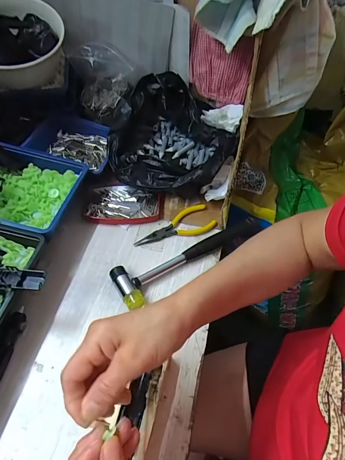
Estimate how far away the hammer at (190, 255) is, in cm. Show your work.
Opposite edges: (112, 281), (262, 228)
Real size across the view ≈ 23.0 cm
Apparent size = √((262 − 112)² + (281 − 228)²) = 159 px
Focal length ≈ 300 px
Distance from the camera = focal length × real size / apparent size = 300 × 23.0 / 159 = 43.4 cm
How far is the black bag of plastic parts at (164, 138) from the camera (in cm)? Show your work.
Opposite edges: (109, 132), (237, 133)
Real size across the view ≈ 23.2 cm
Apparent size = √((237 − 109)² + (133 − 132)²) = 128 px
Distance from the camera = focal length × real size / apparent size = 300 × 23.2 / 128 = 54.4 cm
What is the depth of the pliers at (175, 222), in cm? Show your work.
Opposite edges: (135, 246), (214, 220)
Real size across the view ≈ 13.2 cm
Apparent size = √((214 − 135)² + (246 − 220)²) = 83 px
Distance from the camera = focal length × real size / apparent size = 300 × 13.2 / 83 = 47.7 cm
